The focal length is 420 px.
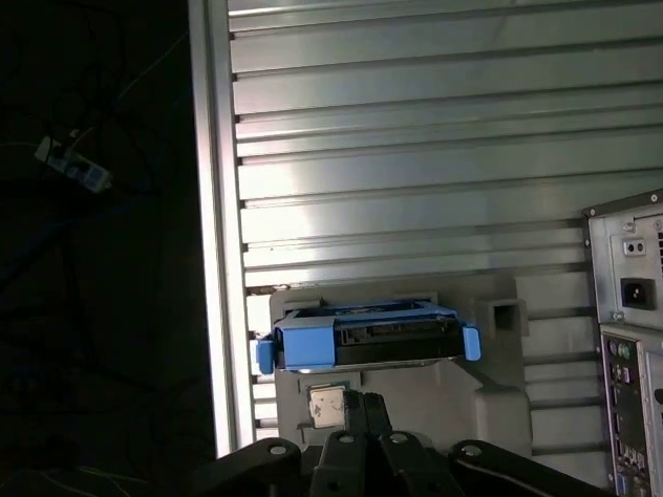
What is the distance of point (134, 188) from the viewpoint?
1.240 metres

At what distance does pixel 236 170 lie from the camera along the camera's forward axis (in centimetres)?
38.6

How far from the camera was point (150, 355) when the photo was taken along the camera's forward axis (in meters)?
1.216

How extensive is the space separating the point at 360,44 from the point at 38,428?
1.421 metres

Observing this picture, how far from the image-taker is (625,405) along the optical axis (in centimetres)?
32.6

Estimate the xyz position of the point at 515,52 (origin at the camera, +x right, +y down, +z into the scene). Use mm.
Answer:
(170, -180, 381)

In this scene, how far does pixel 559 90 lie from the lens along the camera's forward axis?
37.8 centimetres

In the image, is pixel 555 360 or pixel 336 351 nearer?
pixel 336 351

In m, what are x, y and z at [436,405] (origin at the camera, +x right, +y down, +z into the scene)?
(0.093, 0.138, 0.361)

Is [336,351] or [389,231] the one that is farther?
[389,231]

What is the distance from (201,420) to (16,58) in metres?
1.235

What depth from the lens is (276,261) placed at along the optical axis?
378 mm

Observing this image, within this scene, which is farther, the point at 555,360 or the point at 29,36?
the point at 29,36

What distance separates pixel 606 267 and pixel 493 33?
235 mm

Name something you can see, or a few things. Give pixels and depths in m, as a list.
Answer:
- slatted metal table [414,153]: 0.379 m
- disk [396,341]: 0.217 m

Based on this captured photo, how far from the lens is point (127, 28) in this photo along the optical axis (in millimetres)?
1264

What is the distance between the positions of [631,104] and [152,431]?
133.8 cm

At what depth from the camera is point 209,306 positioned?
14.87 inches
